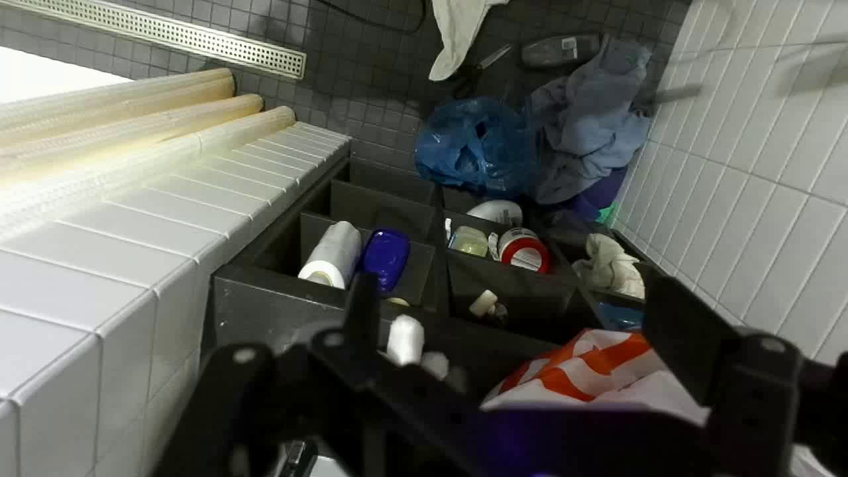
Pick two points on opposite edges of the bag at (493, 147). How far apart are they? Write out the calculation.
Real size ≈ 33.7 cm
Opposite edges: (421, 129), (537, 159)
Size in pixels = sqrt((537 - 421)^2 + (159 - 129)^2) = 120 px
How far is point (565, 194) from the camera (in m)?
1.417
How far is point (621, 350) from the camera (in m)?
0.471
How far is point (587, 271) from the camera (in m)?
1.093
